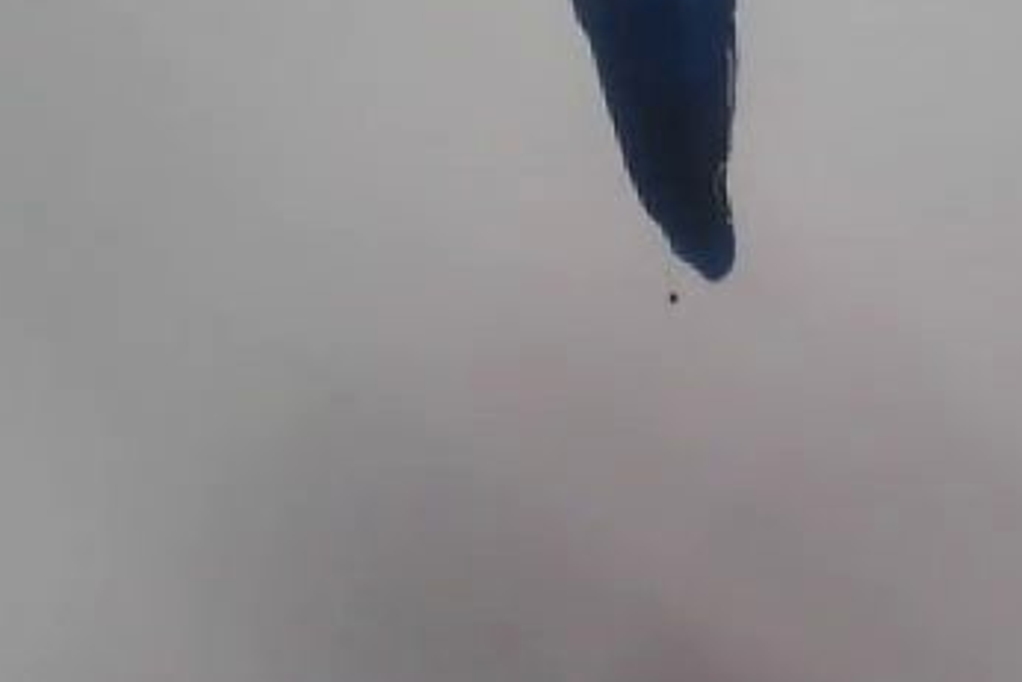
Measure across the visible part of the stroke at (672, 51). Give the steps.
Real size ≈ 1.7 cm
Edge pixels: (592, 51), (736, 51)
Apparent size = 736 - 592 = 144 px
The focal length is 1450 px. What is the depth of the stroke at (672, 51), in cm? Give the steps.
Distance from the camera = focal length · real size / apparent size = 1450 · 1.7 / 144 = 17.1 cm
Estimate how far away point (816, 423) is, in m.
0.150
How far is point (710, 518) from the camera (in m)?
0.145
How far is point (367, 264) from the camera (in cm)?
14.8
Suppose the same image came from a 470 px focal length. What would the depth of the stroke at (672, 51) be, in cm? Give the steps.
Distance from the camera = focal length · real size / apparent size = 470 · 1.7 / 144 = 5.5 cm
